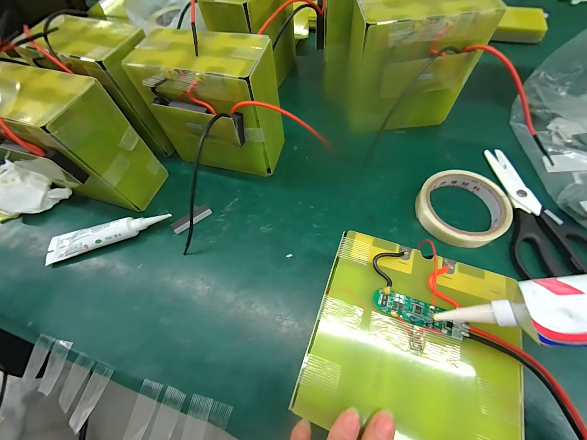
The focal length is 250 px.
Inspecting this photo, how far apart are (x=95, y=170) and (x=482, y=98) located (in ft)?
1.799

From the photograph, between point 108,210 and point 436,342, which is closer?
point 436,342

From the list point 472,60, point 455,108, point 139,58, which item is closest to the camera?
point 139,58

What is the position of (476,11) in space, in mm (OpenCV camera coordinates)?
(183, -208, 251)

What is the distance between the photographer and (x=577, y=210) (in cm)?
28.3

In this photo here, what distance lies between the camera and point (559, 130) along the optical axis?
34.6cm

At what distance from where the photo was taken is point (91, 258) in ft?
1.034

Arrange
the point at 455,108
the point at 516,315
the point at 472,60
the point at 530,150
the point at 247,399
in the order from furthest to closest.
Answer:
the point at 455,108 > the point at 530,150 > the point at 472,60 > the point at 247,399 > the point at 516,315

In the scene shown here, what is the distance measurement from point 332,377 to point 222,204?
0.245 metres

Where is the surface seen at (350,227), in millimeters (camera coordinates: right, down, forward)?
(71, 10, 309)

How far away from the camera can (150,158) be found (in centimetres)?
33.3

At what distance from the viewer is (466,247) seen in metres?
0.282

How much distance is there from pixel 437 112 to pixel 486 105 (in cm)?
10.5

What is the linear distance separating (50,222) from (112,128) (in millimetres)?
193

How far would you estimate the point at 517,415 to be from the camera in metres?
0.160

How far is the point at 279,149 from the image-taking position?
0.370 m

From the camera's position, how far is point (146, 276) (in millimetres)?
295

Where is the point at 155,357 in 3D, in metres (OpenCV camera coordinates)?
(-0.139, 0.139, 0.252)

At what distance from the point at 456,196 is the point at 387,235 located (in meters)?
0.112

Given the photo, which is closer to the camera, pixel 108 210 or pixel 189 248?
pixel 189 248

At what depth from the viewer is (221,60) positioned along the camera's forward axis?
24.4 centimetres

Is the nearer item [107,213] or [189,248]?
[189,248]

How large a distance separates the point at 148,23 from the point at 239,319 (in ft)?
2.153
